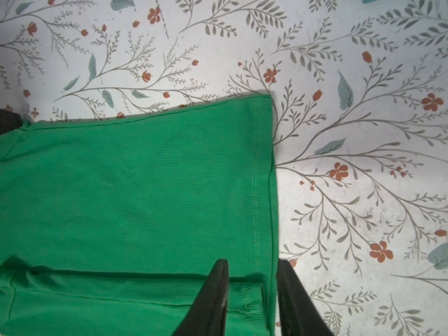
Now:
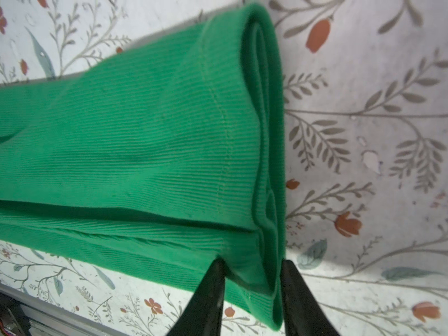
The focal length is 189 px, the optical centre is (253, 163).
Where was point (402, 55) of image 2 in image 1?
[322, 278]
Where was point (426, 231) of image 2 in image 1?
out of view
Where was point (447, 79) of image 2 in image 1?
[338, 290]
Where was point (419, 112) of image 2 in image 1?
[330, 300]
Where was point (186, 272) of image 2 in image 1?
out of view
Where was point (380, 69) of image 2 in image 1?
[315, 281]
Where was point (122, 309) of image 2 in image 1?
out of view
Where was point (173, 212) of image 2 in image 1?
out of view
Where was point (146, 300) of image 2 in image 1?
out of view
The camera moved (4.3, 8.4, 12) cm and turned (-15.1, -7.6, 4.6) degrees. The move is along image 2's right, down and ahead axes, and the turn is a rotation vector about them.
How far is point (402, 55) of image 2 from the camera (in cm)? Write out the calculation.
In image 1: (322, 278)
Lens distortion: small, but non-square pixels can throw off triangulation
Depth: about 6.8 cm
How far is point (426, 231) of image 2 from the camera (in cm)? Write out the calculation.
In image 1: out of view, so can't triangulate
Depth: about 8.3 cm
